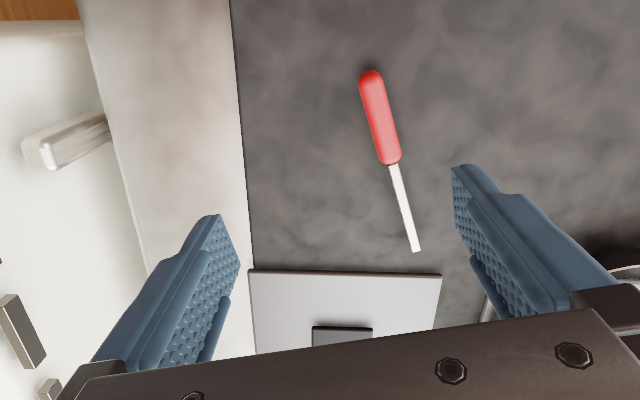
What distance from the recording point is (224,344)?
18.17 inches

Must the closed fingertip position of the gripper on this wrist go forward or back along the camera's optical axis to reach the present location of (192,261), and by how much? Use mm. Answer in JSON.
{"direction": "back", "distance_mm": 30}

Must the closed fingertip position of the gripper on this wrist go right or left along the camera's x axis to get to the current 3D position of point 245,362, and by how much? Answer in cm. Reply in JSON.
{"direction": "left", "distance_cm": 2.1}

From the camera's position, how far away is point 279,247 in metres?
0.381

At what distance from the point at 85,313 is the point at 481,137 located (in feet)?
1.451

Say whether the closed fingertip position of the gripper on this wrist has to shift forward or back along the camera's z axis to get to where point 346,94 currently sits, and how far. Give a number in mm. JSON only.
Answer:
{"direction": "forward", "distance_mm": 154}

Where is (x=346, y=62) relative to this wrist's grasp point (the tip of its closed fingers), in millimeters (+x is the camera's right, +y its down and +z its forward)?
(14, -121, 143)

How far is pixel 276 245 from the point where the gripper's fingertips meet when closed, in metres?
0.236

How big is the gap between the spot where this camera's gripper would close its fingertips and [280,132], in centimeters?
18.9

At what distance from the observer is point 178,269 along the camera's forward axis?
119 mm

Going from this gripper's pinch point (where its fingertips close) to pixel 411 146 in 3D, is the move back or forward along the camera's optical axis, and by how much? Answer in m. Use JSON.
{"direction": "forward", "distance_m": 0.173}

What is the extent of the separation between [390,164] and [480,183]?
200 millimetres

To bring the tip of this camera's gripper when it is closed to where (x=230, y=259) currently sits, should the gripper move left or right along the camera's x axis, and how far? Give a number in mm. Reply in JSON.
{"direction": "left", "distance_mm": 45}

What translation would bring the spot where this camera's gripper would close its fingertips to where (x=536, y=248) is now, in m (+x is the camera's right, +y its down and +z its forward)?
(0.046, 0.004, -0.065)

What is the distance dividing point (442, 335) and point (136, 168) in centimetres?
35.8

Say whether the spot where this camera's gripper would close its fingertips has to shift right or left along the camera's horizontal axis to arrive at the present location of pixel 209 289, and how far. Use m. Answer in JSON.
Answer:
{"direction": "left", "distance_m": 0.047}

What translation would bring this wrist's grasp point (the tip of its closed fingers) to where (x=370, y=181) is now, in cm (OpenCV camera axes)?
(4.1, -2.6, 19.0)

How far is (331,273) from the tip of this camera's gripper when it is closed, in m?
0.241

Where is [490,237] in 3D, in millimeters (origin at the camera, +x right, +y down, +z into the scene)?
(47, 10, 100)

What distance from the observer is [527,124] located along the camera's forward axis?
1.030ft
